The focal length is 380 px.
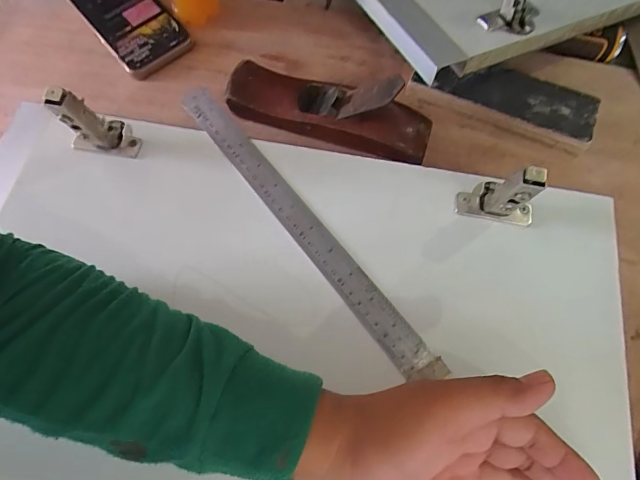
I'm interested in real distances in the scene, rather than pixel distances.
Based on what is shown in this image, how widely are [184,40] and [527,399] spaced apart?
0.443m

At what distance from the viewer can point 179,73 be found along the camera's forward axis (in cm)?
41.4

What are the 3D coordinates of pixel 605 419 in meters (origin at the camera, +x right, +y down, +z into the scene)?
(0.200, 0.126, 0.270)

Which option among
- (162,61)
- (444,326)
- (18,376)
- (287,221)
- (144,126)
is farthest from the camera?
(162,61)

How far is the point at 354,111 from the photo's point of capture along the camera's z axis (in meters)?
0.336

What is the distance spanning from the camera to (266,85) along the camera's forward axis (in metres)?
0.369

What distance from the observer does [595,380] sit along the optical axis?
27.9 centimetres

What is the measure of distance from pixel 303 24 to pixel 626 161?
36.4cm

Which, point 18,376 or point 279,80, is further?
point 279,80

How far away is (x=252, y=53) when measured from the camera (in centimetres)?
41.2

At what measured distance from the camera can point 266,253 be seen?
0.310 meters

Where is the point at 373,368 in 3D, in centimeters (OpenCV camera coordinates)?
(3.9, 9.4, 28.1)

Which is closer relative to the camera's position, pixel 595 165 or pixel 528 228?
pixel 528 228

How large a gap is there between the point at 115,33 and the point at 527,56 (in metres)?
0.432

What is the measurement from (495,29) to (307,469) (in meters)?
0.385

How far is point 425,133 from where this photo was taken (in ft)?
1.145

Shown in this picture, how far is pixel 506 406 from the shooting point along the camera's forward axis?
195 mm

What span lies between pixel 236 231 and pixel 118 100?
21.2cm

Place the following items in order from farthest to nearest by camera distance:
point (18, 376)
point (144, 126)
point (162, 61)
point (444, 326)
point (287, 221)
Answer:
point (162, 61), point (144, 126), point (287, 221), point (444, 326), point (18, 376)

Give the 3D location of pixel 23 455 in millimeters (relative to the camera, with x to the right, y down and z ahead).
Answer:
(-204, 148, 262)

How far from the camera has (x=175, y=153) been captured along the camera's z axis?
0.343 m

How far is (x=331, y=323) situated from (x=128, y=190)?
0.689 feet

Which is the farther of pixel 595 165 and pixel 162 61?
pixel 162 61
